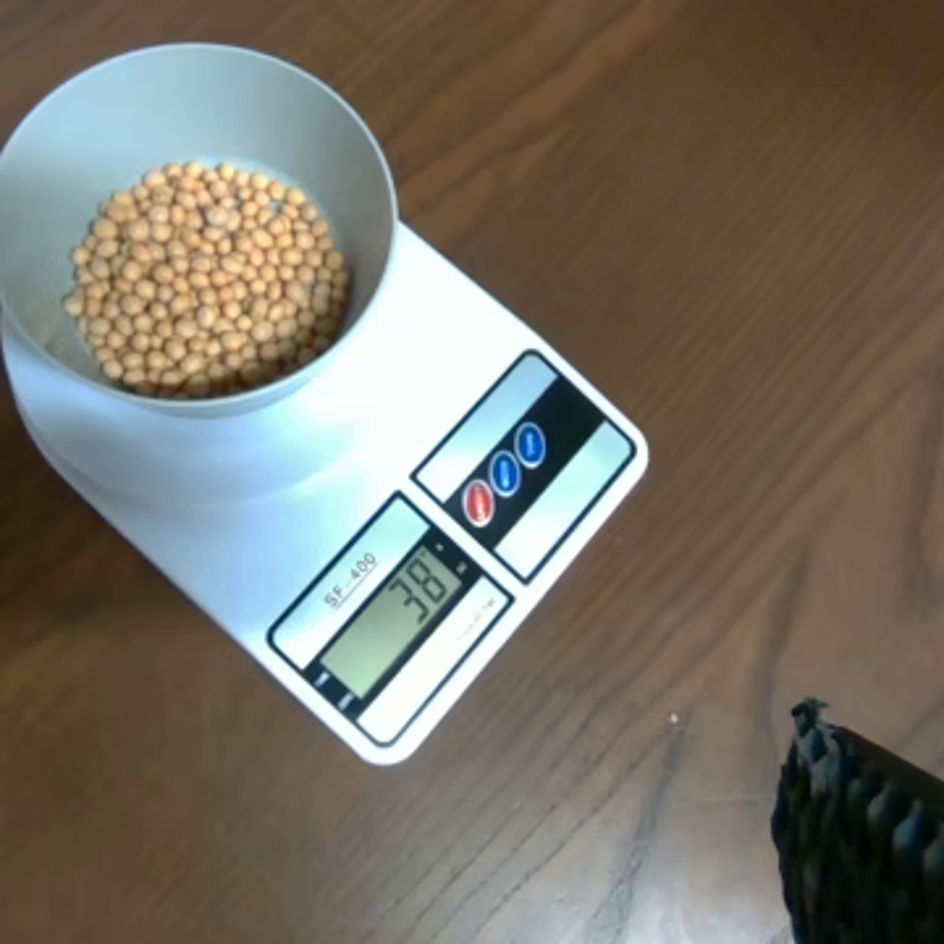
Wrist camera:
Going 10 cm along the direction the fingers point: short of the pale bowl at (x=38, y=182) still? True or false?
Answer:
True.
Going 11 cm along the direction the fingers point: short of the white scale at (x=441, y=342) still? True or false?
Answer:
True.
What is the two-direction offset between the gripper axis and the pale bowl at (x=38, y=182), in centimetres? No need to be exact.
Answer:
The sideways and vertical offset from the gripper's axis to the pale bowl at (x=38, y=182) is 11 cm left and 4 cm up.
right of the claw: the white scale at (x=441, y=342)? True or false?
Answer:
True.
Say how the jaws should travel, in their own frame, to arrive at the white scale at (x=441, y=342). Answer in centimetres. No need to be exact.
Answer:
The gripper should go 2 cm right, 2 cm down and 23 cm forward.
